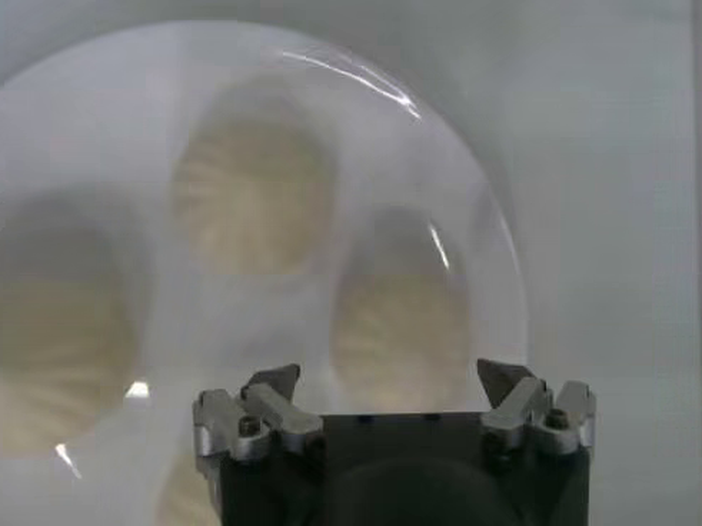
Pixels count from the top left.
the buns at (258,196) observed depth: 10.5 inches
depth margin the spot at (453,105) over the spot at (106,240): 1.8 inches
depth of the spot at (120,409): 9.8 inches
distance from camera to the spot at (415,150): 10.7 inches
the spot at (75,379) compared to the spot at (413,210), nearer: the spot at (75,379)
